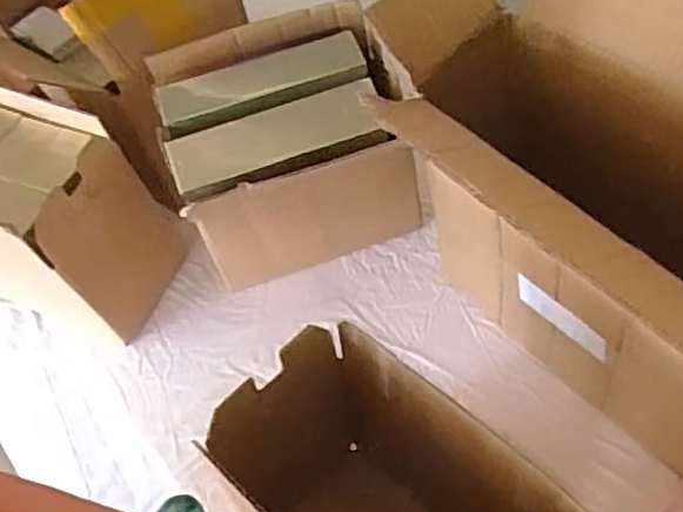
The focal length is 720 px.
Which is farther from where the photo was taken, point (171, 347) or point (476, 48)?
point (171, 347)

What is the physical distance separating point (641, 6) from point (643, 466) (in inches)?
15.87

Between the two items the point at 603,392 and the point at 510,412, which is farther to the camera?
the point at 510,412

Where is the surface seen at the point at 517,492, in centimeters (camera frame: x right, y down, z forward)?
(11.4, 15.2, 45.6)

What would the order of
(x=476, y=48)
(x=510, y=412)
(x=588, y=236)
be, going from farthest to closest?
(x=510, y=412), (x=476, y=48), (x=588, y=236)

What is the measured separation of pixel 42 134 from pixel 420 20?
0.394 m

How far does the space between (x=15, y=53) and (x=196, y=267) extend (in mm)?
295

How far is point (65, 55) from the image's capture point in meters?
0.775

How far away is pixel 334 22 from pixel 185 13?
7.29 inches

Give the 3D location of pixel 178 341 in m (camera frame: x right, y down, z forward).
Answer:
(-0.175, 0.093, 0.813)

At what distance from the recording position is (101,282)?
0.768m

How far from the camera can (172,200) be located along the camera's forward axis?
0.784 m

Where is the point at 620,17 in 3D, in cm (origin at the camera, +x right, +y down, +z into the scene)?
(22.1, -19.0, 54.9)

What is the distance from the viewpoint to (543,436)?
2.254 ft

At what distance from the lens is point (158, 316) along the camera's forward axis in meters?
0.831

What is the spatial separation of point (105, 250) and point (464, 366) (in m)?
0.382

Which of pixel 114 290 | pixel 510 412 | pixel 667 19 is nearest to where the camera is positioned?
pixel 667 19

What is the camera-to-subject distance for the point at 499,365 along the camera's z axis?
724 millimetres

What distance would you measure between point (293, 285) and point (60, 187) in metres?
0.260

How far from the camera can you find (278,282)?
828 mm

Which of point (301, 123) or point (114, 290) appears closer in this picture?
point (301, 123)

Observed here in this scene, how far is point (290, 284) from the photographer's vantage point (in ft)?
2.697

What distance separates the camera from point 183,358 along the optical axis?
0.799m
